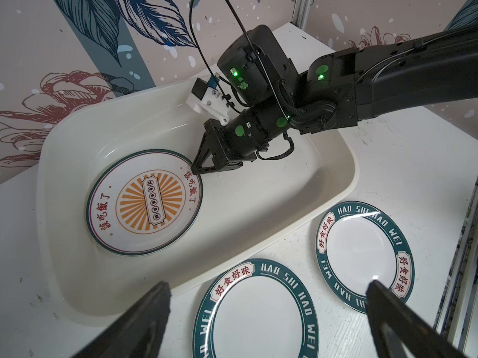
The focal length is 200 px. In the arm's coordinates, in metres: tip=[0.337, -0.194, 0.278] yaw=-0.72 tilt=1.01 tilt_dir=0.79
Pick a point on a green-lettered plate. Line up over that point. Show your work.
Green-lettered plate: at (254, 316)
Going straight down, the gripper lands at: (249, 300)
Error right in the picture ~ 0.009 m
Error up in the picture ~ -0.020 m
Picture right, in the arm's axes = (cos(yaw), sin(yaw)) = (cos(-0.72), sin(-0.72)) = (0.752, -0.659)
Picture up, in the arm's axes = (-sin(yaw), cos(yaw)) = (0.659, 0.752)
Move = error right * picture right + error up * picture up = 0.009 * (0.752, -0.659) + (-0.020) * (0.659, 0.752) = (-0.006, -0.021) m
Target = tip + move = (0.337, -0.194) + (-0.006, -0.021) = (0.331, -0.215) m
Distance to move = sqrt((-0.006)**2 + (-0.021)**2) = 0.022 m
Lined up to begin with (within 0.02 m)? 0.022 >= 0.02, so no
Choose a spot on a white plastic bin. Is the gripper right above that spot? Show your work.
White plastic bin: at (261, 198)
Going straight down, the gripper lands at: (249, 300)
Error right in the picture ~ 0.019 m
Error up in the picture ~ 0.162 m
Picture right, in the arm's axes = (cos(yaw), sin(yaw)) = (cos(-0.72), sin(-0.72)) = (0.752, -0.659)
Picture up, in the arm's axes = (-sin(yaw), cos(yaw)) = (0.659, 0.752)
Move = error right * picture right + error up * picture up = 0.019 * (0.752, -0.659) + 0.162 * (0.659, 0.752) = (0.121, 0.109) m
Target = tip + move = (0.337, -0.194) + (0.121, 0.109) = (0.458, -0.085) m
Distance to move = sqrt(0.121**2 + 0.109**2) = 0.163 m
Lined up (within 0.02 m)? 0.163 >= 0.02, so no
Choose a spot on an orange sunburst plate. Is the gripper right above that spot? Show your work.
Orange sunburst plate: at (143, 201)
Going straight down, the gripper lands at: (249, 300)
Error right in the picture ~ -0.188 m
Error up in the picture ~ 0.141 m
Picture right, in the arm's axes = (cos(yaw), sin(yaw)) = (cos(-0.72), sin(-0.72)) = (0.752, -0.659)
Picture up, in the arm's axes = (-sin(yaw), cos(yaw)) = (0.659, 0.752)
Move = error right * picture right + error up * picture up = -0.188 * (0.752, -0.659) + 0.141 * (0.659, 0.752) = (-0.048, 0.230) m
Target = tip + move = (0.337, -0.194) + (-0.048, 0.230) = (0.289, 0.036) m
Distance to move = sqrt((-0.048)**2 + 0.230**2) = 0.235 m
Lined up (within 0.02 m)? 0.235 >= 0.02, so no
